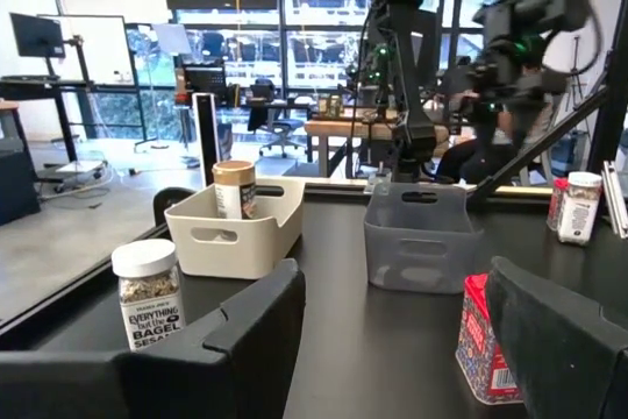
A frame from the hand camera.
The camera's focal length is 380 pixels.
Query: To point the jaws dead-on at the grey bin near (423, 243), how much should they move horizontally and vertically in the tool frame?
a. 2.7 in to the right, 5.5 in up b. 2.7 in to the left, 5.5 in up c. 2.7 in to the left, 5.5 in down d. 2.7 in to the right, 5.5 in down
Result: d
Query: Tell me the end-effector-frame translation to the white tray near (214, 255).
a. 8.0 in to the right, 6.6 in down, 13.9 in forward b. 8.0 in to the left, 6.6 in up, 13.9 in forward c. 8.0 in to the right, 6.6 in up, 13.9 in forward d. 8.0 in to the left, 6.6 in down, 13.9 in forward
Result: d
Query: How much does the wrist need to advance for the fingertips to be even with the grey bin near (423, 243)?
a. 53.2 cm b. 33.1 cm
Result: b
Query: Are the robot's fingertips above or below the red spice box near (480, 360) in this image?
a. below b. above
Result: b
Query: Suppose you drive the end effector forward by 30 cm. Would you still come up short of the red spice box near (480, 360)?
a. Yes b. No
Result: b
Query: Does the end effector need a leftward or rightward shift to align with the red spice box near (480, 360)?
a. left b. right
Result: b
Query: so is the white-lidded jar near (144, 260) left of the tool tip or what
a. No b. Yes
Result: b
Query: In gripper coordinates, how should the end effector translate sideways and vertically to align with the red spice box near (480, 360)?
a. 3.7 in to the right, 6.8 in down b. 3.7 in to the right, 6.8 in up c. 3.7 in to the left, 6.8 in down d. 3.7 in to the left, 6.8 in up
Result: a
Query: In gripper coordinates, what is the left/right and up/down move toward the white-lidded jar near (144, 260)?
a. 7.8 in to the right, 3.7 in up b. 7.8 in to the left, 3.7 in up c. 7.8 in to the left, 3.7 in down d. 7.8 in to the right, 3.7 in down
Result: c
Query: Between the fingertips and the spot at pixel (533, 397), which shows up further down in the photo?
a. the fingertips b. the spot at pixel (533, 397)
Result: b
